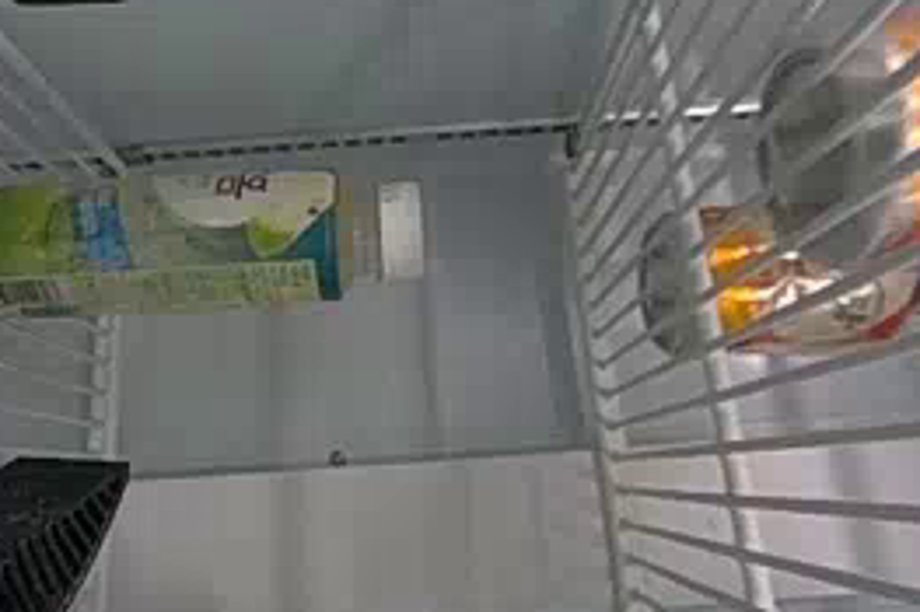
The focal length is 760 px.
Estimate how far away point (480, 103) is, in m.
0.433
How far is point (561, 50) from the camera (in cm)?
38.5
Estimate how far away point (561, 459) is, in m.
0.421
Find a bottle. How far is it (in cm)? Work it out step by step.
Pixel: (145, 243)
Edge pixels: (188, 177), (194, 310)
Size in pixels = sqrt((194 - 188)**2 + (310 - 177)**2) = 133 px
True size ~ 5.2 cm
Distance from the camera = focal length * true size / size in pixels = 760 * 5.2 / 133 = 29.7 cm
